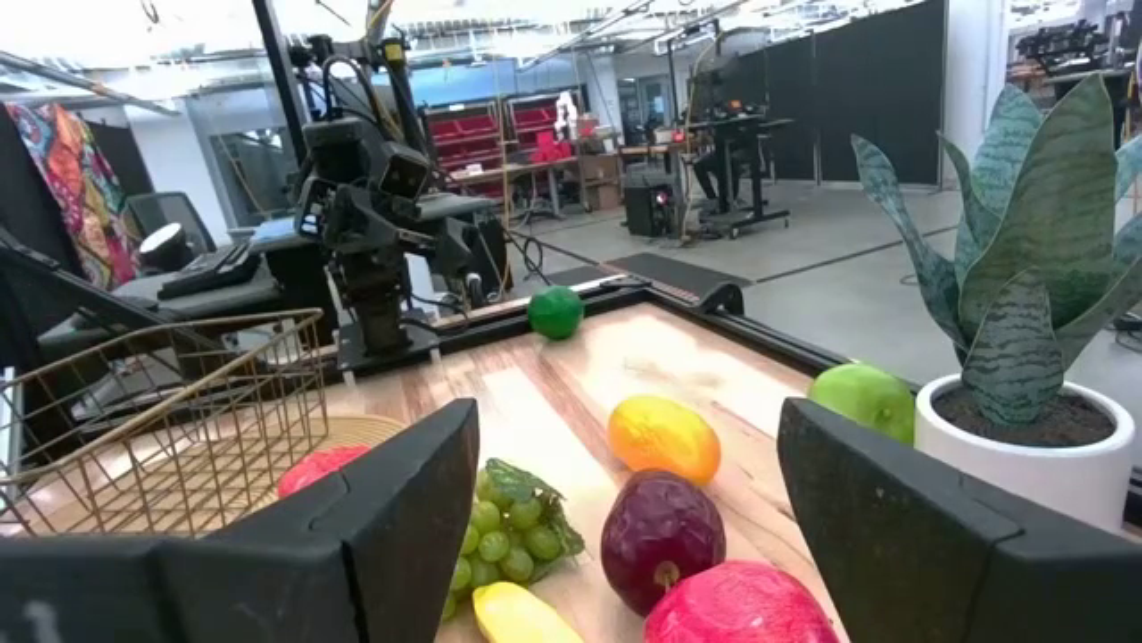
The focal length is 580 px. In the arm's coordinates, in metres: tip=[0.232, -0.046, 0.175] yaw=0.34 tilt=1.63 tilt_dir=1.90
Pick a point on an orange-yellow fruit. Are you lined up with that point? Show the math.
Orange-yellow fruit: pixel (661, 436)
Going straight down, the gripper lands: below the picture
Offset right in the picture ≈ 0.025 m
Offset up in the picture ≈ 0.256 m
Picture right, in the arm's axes = (cos(yaw), sin(yaw)) = (cos(0.34), sin(0.34)) = (0.943, 0.333)
Picture up, in the arm's axes = (-sin(yaw), cos(yaw)) = (-0.333, 0.943)
Move = offset right * picture right + offset up * picture up = 0.025 * (0.943, 0.333) + 0.256 * (-0.333, 0.943) = (-0.062, 0.250) m
New position = tip + move = (0.232, -0.046) + (-0.062, 0.250) = (0.170, 0.204) m
Length of the move = sqrt((-0.062)^2 + 0.250^2) = 0.258 m
Lined up (within 0.02 m)? 0.258 >= 0.02, so no
